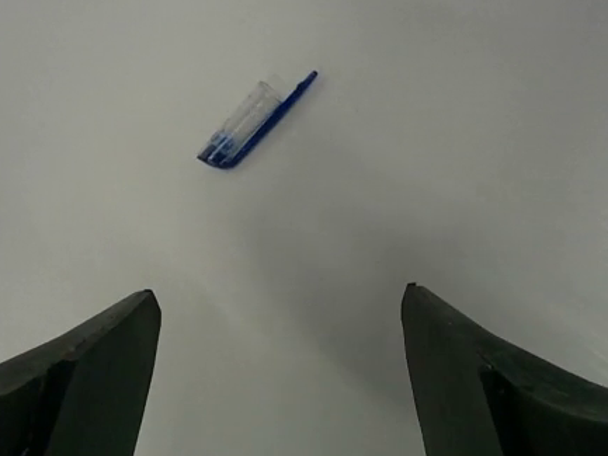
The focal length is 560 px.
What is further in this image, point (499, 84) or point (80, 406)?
point (499, 84)

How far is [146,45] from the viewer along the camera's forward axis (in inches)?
8.97

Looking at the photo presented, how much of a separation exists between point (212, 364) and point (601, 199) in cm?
13.7

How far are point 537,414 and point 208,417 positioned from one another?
0.15 metres

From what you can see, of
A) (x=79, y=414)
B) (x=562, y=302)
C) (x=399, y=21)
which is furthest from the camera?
(x=399, y=21)

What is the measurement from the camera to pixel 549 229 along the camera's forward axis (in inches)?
6.20

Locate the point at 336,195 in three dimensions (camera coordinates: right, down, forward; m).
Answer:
(0.011, -0.011, 0.186)

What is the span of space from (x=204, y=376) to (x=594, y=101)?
0.510ft

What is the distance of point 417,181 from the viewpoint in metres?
0.17

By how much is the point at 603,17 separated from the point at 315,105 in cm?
9.0

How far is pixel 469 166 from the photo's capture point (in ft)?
0.55

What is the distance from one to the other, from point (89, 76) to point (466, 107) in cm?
16.2

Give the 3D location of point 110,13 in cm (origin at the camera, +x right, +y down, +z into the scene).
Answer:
(-8.4, -9.3, 23.8)

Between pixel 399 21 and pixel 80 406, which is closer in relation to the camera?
pixel 80 406

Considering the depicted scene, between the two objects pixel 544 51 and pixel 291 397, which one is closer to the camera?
pixel 544 51

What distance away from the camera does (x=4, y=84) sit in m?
0.26

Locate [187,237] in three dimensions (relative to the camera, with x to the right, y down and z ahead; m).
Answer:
(-0.044, 0.004, 0.211)

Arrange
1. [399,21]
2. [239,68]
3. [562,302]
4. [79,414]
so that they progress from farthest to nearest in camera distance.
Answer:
[239,68]
[399,21]
[562,302]
[79,414]

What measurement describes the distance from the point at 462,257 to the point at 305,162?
62 millimetres

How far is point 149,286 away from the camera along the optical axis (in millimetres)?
216

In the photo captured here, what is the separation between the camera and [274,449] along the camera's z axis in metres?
0.19

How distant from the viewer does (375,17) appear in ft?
0.61

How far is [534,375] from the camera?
0.09 metres
